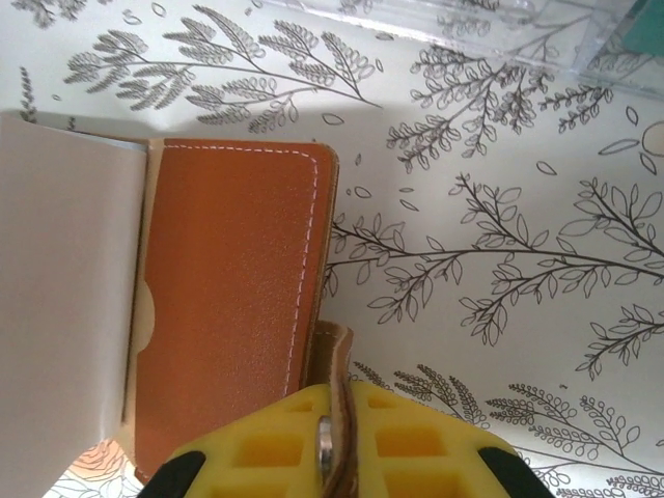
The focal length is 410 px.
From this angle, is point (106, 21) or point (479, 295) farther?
point (106, 21)

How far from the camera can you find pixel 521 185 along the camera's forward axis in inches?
4.32

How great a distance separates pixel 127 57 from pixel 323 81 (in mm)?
70

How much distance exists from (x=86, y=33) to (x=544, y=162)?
0.15 m

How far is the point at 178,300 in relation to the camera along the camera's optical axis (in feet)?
0.36

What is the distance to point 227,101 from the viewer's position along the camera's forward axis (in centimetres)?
12.8

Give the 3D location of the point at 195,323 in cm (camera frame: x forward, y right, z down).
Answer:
(10.8, -3.7, 2.0)

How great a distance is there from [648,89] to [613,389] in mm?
78

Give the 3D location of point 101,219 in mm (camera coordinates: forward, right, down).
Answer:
(106, -62, -8)

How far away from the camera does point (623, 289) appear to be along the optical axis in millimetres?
106

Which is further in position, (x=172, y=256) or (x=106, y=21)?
(x=106, y=21)

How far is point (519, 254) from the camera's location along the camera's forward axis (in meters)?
0.11

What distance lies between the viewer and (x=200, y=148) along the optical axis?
10.5 centimetres

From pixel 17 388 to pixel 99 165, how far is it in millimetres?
56

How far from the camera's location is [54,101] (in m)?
0.14

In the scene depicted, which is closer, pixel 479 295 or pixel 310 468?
pixel 310 468

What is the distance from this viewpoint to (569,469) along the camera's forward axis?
111 mm

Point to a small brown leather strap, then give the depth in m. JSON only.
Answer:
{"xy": [334, 358], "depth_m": 0.091}
